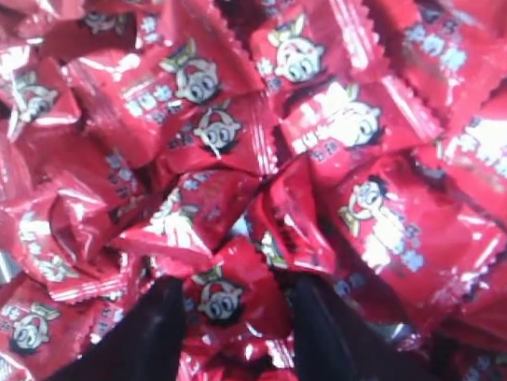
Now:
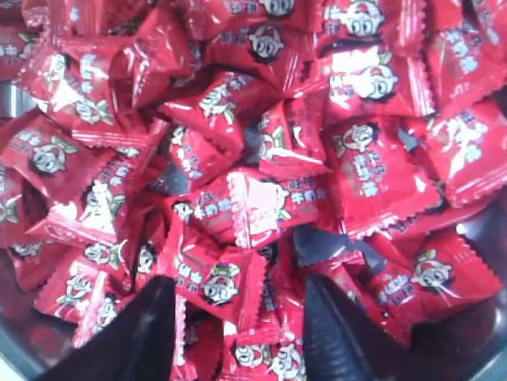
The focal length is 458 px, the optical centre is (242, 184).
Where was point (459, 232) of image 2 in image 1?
out of view
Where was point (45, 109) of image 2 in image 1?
[28, 272]
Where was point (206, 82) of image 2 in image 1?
[163, 190]
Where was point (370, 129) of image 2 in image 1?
[374, 184]
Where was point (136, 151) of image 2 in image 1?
[119, 293]
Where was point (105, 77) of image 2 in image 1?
[47, 232]
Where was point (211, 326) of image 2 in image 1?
out of view
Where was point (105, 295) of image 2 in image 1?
out of view
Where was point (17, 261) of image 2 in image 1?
out of view
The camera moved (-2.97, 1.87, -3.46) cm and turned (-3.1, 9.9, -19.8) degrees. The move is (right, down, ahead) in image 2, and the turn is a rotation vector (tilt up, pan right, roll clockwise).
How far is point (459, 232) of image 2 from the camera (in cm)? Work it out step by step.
Match in image 1: out of view, so can't triangulate
Estimated depth ≈ 15.2 cm
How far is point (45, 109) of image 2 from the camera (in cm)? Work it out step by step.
Match in image 1: (28, 272)
Lens distortion: small
Corrected for the turn = (28, 272) rotated by (3.1, -9.9, 19.8) degrees = (-91, 155)
Shift in x = -91 - 45 = -136 px
Pixels from centre = -91 - 242 = -333 px
Depth = (focal length · move right - pixels from centre · move ahead) / shift = (458 · (-2.97) - (-333) · (-3.46)) / (-136) = (-1360.26 - 1152.18) / (-136) = -2512.44 / (-136) = 18.5 cm
